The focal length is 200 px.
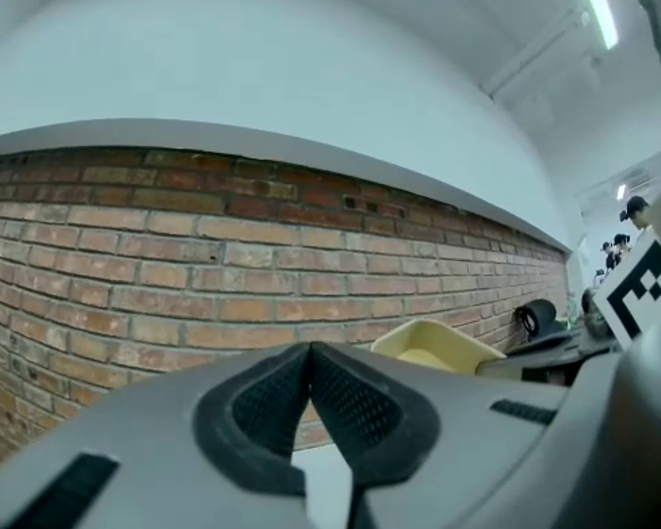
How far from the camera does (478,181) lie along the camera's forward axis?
641mm

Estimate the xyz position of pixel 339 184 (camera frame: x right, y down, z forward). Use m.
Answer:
(0.027, -0.221, 0.542)

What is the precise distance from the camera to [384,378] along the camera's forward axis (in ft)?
0.242

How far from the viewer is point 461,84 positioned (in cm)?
96.5

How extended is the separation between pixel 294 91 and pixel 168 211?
40.4 cm

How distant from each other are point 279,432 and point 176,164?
55.0 centimetres

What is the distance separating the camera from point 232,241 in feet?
1.334

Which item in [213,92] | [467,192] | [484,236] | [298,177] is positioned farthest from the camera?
[484,236]

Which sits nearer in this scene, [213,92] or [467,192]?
[213,92]

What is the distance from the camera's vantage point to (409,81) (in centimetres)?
62.4

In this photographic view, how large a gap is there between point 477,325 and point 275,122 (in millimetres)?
910

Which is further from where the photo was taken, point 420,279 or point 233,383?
point 420,279

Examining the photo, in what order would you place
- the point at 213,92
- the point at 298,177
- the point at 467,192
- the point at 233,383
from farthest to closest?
the point at 467,192
the point at 298,177
the point at 213,92
the point at 233,383

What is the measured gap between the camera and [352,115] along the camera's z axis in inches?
17.02

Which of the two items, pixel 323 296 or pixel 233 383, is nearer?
pixel 233 383

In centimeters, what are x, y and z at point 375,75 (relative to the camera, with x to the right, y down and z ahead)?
(17.4, -64.3, 53.2)

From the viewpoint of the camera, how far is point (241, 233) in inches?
16.43

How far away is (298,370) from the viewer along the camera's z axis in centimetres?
9.9

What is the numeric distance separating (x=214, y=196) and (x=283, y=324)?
326 millimetres

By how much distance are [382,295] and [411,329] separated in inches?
13.28

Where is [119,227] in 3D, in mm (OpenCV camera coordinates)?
(-452, -70, 305)

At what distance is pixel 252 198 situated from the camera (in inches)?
17.27

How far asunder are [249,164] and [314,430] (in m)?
0.657
